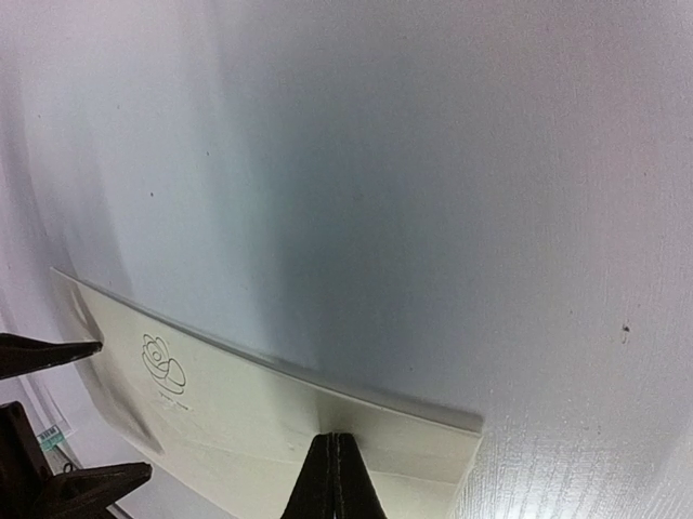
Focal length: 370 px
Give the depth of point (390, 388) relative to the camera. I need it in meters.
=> 0.08
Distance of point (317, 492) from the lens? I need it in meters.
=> 0.06
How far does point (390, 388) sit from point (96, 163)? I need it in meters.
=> 0.12
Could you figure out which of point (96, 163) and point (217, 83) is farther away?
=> point (96, 163)
